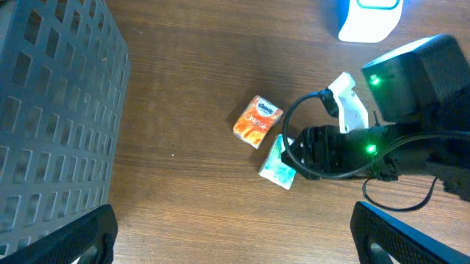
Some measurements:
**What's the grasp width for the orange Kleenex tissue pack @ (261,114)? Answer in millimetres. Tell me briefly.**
Edge to edge, the orange Kleenex tissue pack @ (261,114) spans 52 millimetres.

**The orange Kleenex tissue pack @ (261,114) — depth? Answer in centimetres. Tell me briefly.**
The orange Kleenex tissue pack @ (261,114) sits 39.9 centimetres from the camera.

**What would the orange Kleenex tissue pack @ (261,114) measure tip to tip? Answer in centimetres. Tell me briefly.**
Taking its longest dimension, the orange Kleenex tissue pack @ (261,114) measures about 7.9 centimetres.

